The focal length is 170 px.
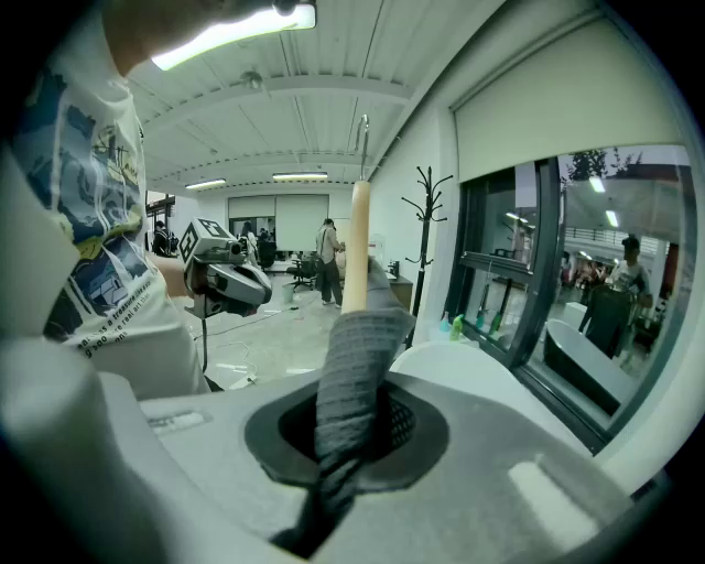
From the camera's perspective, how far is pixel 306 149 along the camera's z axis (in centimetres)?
276.9

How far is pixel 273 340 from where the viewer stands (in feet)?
6.019

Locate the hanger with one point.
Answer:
[355,238]

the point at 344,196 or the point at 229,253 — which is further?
the point at 344,196

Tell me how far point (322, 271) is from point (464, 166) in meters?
2.146

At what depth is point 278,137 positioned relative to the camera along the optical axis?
2.218 meters

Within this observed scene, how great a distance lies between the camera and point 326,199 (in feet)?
15.475

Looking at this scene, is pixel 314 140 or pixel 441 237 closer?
pixel 441 237

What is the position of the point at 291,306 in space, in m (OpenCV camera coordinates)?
(-1.116, 0.446, 2.843)

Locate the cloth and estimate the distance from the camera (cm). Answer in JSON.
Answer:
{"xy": [349, 364], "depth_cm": 6.2}

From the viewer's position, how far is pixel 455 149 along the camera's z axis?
45.71 inches

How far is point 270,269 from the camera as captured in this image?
5005 mm

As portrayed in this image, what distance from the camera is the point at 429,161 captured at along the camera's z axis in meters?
1.390

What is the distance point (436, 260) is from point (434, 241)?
171 mm

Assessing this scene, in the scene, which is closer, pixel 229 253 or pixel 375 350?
pixel 375 350

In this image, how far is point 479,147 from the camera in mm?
893

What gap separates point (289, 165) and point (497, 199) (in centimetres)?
397.0

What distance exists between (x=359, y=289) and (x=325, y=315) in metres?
2.569

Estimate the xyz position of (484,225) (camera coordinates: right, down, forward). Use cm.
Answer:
(107.3, -46.7, 113.3)
